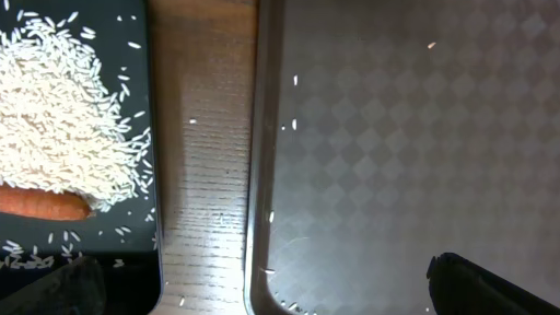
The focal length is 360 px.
> Of the two, the spot at (281, 19) and the spot at (394, 270), which one is farther back?
The spot at (394, 270)
> Given 0.2 m, is the spot at (502, 313) nearer the camera than that? Yes or no?
Yes
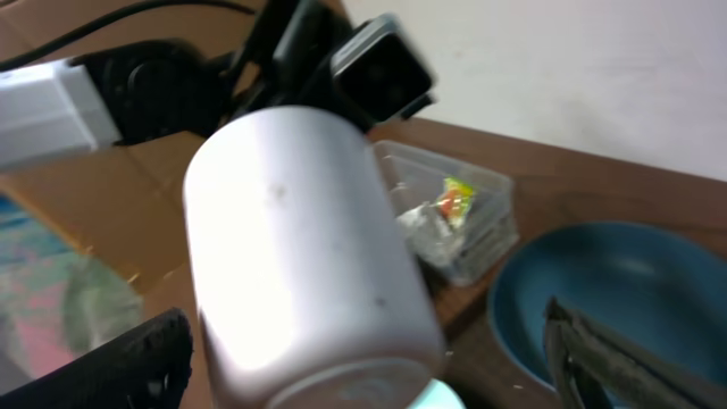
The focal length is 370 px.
> Of the two, the spot at (560, 139) and the spot at (247, 326), which one is farther back?
The spot at (560, 139)
> Given 0.25 m, is the spot at (637, 122) nearer the camera than that? Yes or no?
No
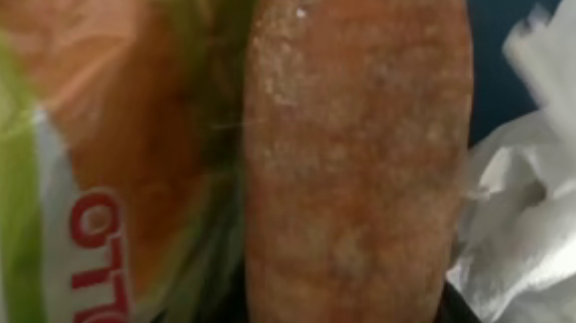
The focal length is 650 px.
> Given 0.06 m, is the spot at (398, 297) nearer the camera than that? Yes or no?
No
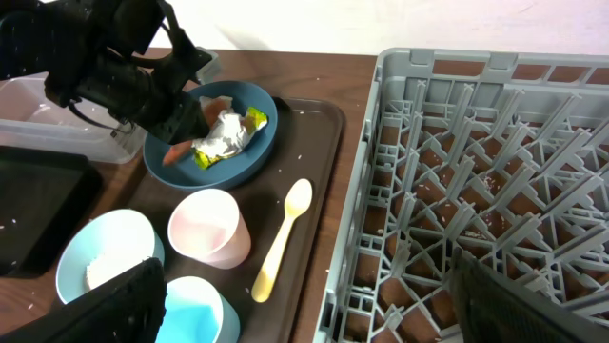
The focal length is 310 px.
> Given 0.39 m, is the spot at (320, 91) nearer the camera than that? Yes or no?
No
